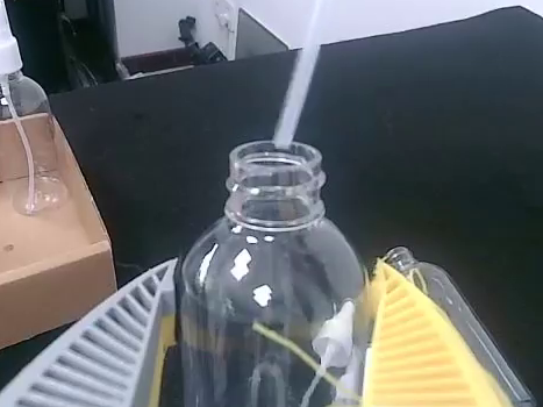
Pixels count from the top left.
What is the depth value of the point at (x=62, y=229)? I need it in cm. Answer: 38.4 cm
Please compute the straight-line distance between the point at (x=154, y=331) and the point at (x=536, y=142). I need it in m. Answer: 0.496 m
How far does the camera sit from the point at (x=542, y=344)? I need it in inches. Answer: 13.4 in
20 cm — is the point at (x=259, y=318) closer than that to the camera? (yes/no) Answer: yes
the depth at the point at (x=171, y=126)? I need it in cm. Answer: 50.0 cm
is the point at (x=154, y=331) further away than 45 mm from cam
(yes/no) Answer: yes
